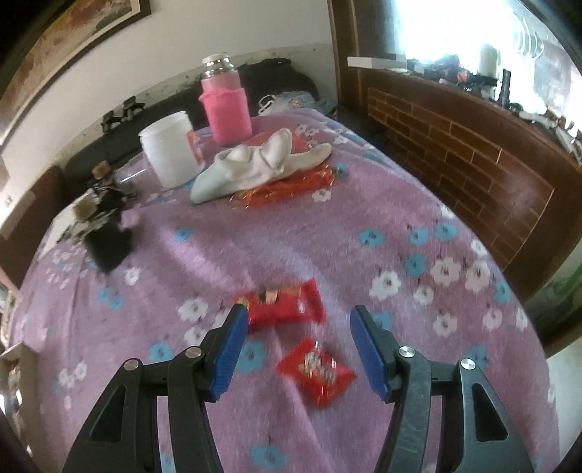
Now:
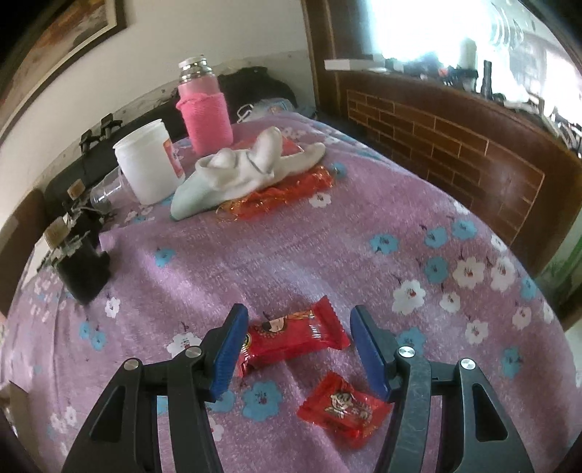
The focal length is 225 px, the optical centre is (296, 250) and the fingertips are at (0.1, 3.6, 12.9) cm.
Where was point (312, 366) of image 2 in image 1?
[295, 333]
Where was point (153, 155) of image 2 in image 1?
[176, 143]
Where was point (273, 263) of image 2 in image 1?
[274, 246]
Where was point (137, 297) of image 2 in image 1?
[155, 267]
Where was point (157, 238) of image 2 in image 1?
[177, 218]
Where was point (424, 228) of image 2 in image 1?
[409, 227]
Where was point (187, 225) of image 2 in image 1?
[205, 209]
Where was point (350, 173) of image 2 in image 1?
[351, 173]
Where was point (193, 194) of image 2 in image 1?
[211, 183]
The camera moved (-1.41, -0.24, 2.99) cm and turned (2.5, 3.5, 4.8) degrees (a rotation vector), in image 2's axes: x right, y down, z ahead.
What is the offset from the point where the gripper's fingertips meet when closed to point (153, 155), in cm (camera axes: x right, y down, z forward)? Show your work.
In image 1: (176, 143)
Lens distortion: too large to triangulate
Depth: about 22.8 cm
Right of the camera: about -18.6 cm
Down from the camera: about -12.3 cm
Offset = (right, down, depth) - fingertips = (-18.6, -12.3, 22.8) - (0.1, 3.6, 12.9) = (-18.7, -15.9, 9.9) cm
Between the fingers? no
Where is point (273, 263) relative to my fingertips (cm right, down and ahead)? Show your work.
In image 1: (274, 246)
Lens distortion: small
With the camera's turn undone = (274, 246) rotated by (-2.5, -3.5, -4.8) degrees = (260, 258)
Parallax in x = 260 - 273 = -13 px
Pixels from centre = 260 - 296 = -36 px
Depth = (focal length * move right - pixels from centre * move ahead) / parallax = (225 * (-1.41) - (-36) * 2.99) / (-13) = (-317.25 - (-107.64)) / (-13) = -209.61 / (-13) = 16.1 cm
Right of the camera = (x - centre x) * depth / focal length = (273 - 296) * 16.1 / 225 = -1.6 cm
Down from the camera = (y - centre y) * depth / focal length = (263 - 250) * 16.1 / 225 = 0.9 cm
Offset = (right, down, depth) - fingertips = (-1.6, 0.9, 16.1) - (0.1, 3.6, 12.9) = (-1.7, -2.7, 3.2) cm
Between the fingers? no
